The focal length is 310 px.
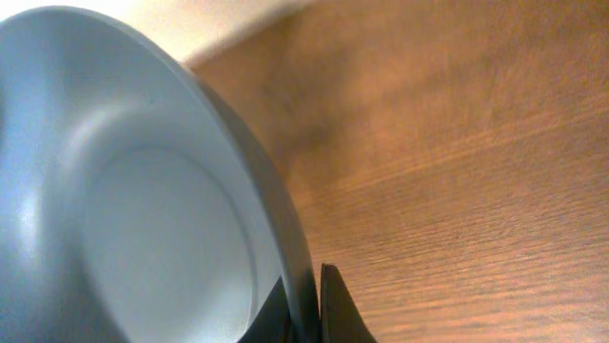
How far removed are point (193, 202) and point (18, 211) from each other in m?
0.099

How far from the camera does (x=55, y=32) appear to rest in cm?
12.2

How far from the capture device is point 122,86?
0.129 m

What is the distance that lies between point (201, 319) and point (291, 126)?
0.437 feet

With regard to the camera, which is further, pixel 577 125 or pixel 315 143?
pixel 315 143

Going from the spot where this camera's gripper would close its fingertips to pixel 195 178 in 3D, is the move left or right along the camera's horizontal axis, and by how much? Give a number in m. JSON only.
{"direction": "left", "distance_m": 0.045}

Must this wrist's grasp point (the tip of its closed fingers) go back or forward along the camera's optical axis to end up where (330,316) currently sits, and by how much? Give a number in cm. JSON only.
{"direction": "back", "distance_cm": 2.9}

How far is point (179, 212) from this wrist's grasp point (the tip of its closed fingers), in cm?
6.9

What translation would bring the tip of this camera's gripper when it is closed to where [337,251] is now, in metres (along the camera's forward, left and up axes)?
(0.102, -0.023, -0.016)

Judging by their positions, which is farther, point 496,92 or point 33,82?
point 496,92

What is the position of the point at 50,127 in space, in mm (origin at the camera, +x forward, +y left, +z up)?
(143, 117, 20)

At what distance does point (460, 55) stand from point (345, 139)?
0.270ft

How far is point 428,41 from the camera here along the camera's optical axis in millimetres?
187

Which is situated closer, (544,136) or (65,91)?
(65,91)

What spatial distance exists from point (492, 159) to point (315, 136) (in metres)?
0.106

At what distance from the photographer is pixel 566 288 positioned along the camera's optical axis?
14.8 cm

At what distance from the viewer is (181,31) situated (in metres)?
0.246

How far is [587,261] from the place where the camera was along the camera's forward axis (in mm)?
146

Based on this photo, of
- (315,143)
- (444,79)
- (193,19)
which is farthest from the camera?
(193,19)

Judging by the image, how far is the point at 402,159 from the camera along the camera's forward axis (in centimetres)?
18.6

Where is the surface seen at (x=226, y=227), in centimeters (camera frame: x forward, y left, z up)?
(12.9, 3.1, -2.4)

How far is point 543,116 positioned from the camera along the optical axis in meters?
0.159

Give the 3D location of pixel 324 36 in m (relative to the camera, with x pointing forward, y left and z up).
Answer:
(0.216, -0.016, 0.094)

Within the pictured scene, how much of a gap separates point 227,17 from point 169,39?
0.172ft

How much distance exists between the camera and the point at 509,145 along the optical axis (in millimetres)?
164

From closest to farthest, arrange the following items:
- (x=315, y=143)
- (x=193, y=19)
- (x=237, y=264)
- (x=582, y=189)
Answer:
(x=237, y=264) < (x=582, y=189) < (x=315, y=143) < (x=193, y=19)
